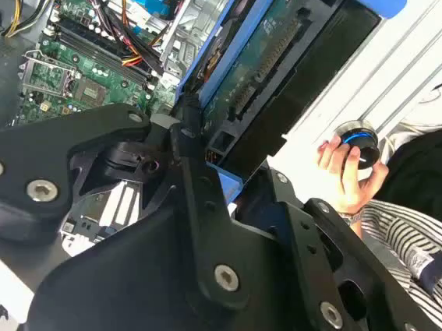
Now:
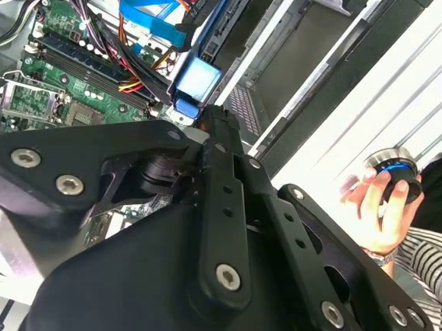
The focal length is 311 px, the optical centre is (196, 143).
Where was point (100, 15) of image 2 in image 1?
[107, 1]
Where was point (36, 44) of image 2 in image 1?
[52, 28]
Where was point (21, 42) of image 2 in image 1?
[39, 27]
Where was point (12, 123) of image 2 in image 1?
[31, 97]
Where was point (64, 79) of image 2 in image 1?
[75, 58]
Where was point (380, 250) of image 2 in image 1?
[347, 211]
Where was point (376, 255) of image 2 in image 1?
[345, 214]
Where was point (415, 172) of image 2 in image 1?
[375, 141]
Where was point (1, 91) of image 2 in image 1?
[23, 67]
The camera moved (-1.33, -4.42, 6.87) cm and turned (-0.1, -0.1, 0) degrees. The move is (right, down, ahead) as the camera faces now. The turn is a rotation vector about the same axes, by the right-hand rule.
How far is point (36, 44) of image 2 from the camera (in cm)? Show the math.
In image 1: (52, 28)
Lens distortion: small
Corrected for the turn = (52, 28) rotated by (0.1, 0.1, 0) degrees = (53, 27)
Disparity in x = 53 - 36 = 17 px
Pixels from centre = 53 - 196 = -143 px
Depth = (focal length · move right - pixels from centre · move ahead) / disparity = (311 · (-1.33) - (-143) · 6.87) / 17 = (-413.63 - (-982.41)) / 17 = 568.78 / 17 = 33.5 cm
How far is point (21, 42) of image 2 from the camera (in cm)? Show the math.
In image 1: (39, 27)
Lens distortion: small
Corrected for the turn = (39, 27) rotated by (0.1, 0.1, 0) degrees = (40, 26)
Disparity in x = 40 - 21 = 19 px
Pixels from centre = 40 - 196 = -156 px
Depth = (focal length · move right - pixels from centre · move ahead) / disparity = (311 · (-1.33) - (-156) · 6.87) / 19 = (-413.63 - (-1071.72)) / 19 = 658.09 / 19 = 34.6 cm
